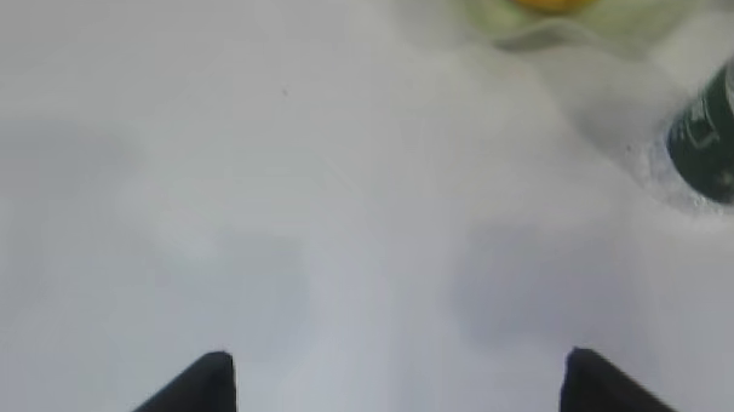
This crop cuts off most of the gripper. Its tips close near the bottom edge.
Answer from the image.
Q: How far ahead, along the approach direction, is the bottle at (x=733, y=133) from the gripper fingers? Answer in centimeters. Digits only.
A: 14.1
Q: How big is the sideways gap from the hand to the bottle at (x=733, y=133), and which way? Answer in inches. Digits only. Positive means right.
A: +5.4
